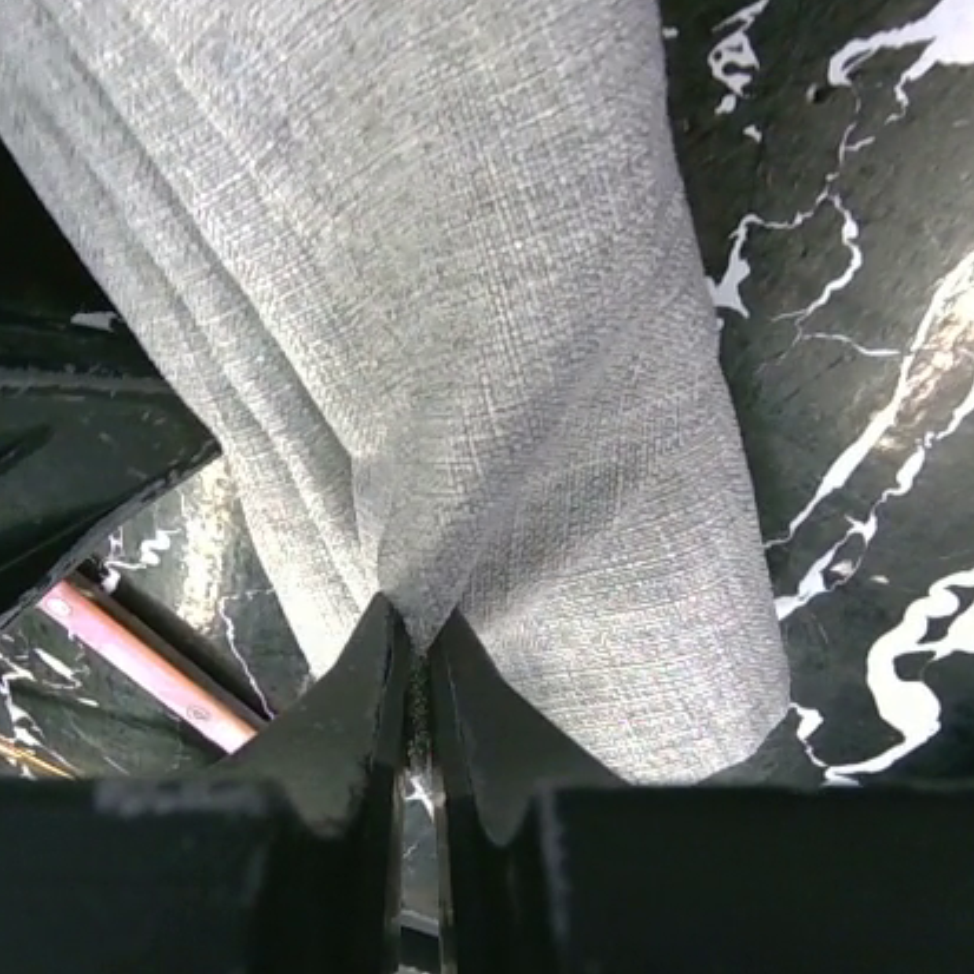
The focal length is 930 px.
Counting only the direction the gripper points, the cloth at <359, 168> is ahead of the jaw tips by 3.3 cm.
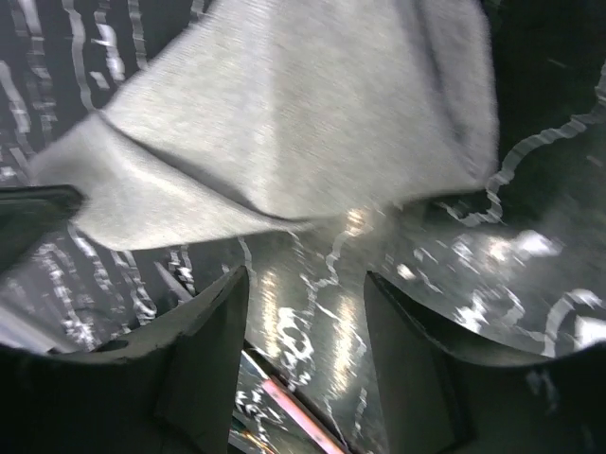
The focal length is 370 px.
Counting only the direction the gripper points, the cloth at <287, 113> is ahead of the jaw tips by 5.5 cm.
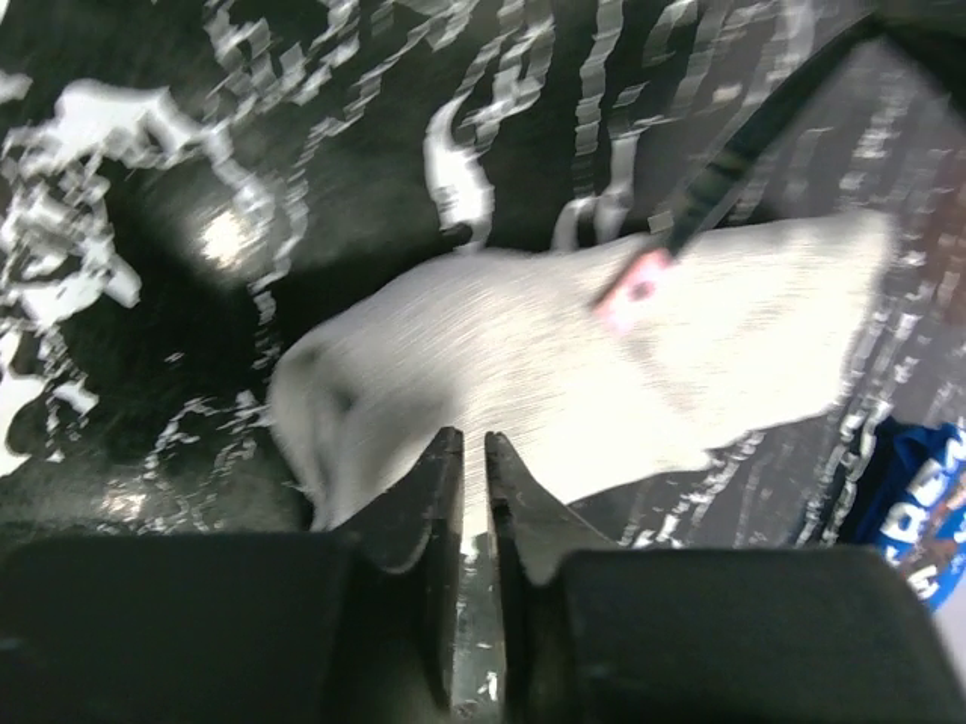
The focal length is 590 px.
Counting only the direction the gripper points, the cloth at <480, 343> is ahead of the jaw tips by 2.6 cm.
